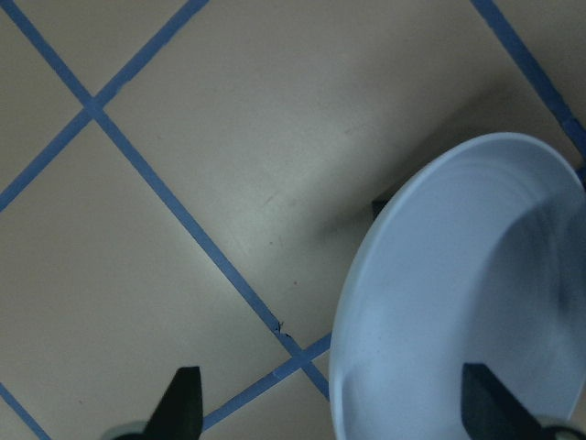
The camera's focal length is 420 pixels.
Query: which is deeper the point at column 24, row 162 or the point at column 497, row 397
Result: the point at column 24, row 162
Query: Determine the distance from the point at column 414, row 347 to the point at column 420, row 190. Roughly is fine. Spell it out.
Result: nine centimetres
Query: How far is the point at column 497, row 397 from the point at column 33, row 221? Roughly is fine. Spell it out.
Result: thirty-three centimetres
